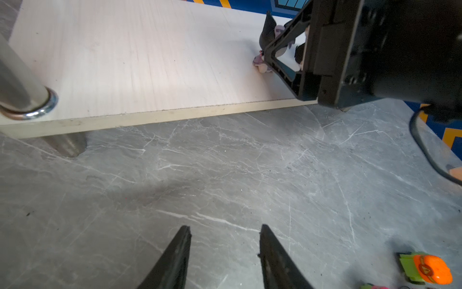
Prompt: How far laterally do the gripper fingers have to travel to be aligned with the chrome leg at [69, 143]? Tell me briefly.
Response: About 148 millimeters left, I think.

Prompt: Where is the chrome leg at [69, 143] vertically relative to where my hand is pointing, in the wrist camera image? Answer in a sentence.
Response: That's 17 millimeters up, gripper frame.

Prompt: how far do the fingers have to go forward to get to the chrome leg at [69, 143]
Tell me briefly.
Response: Something like 74 millimeters.

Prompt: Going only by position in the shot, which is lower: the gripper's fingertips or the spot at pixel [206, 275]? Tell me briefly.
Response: The spot at pixel [206, 275] is lower in the shot.

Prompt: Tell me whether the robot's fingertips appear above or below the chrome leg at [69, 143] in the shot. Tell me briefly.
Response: In the shot, the robot's fingertips are below the chrome leg at [69, 143].

